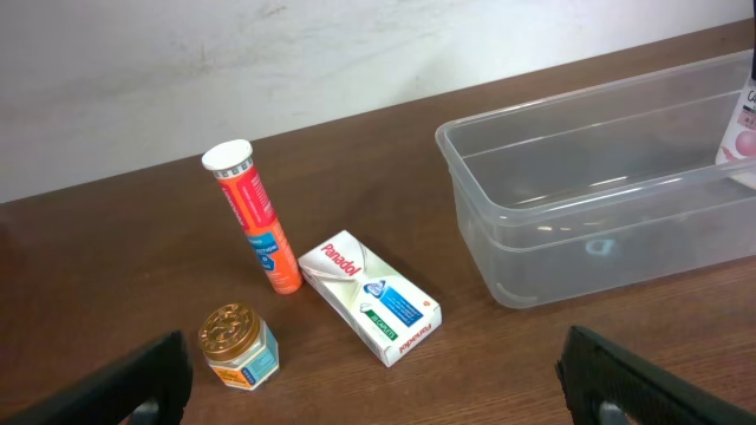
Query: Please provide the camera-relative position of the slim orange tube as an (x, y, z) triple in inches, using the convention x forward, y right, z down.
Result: (10.0, -4.0, -1.4)
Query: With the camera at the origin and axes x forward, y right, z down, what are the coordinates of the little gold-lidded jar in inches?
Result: (9.6, -3.5, 3.2)
